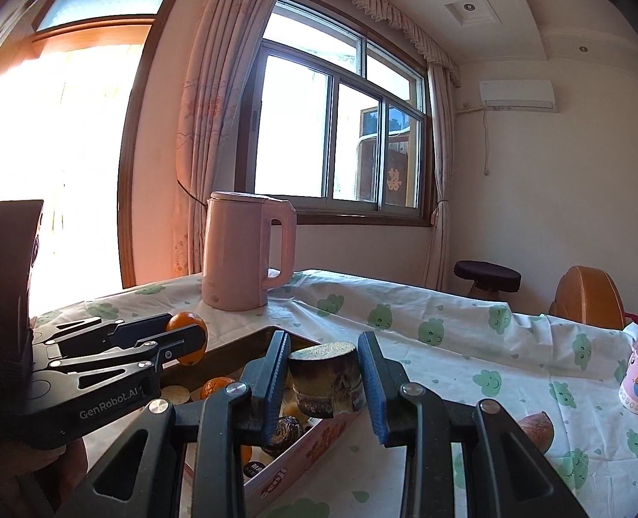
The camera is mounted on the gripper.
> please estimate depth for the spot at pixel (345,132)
Its depth is about 163.4 cm.
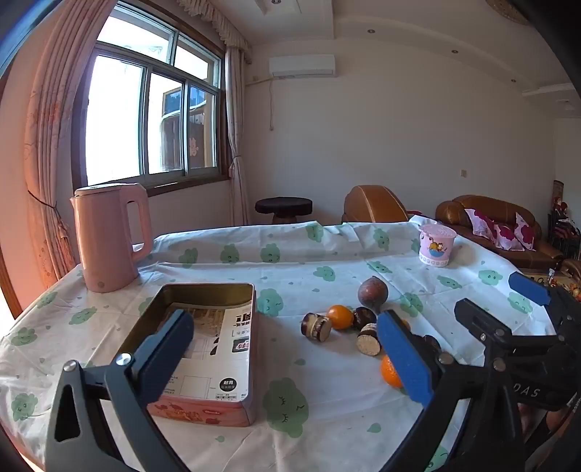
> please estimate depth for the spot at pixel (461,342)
Its depth is about 21.8 cm.
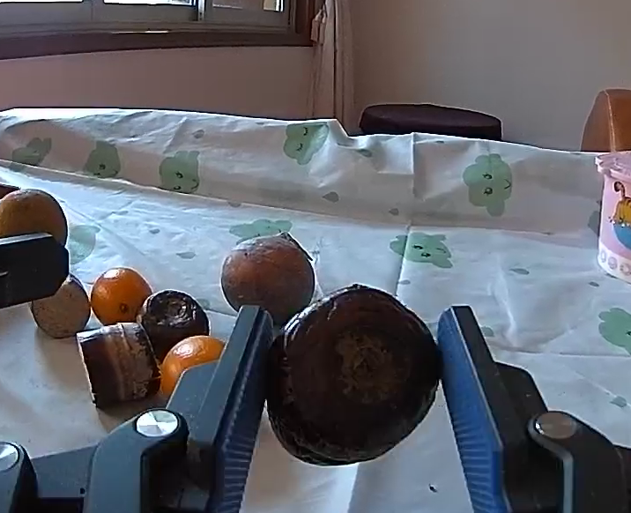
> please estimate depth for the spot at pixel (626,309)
Its depth is about 31.1 cm.
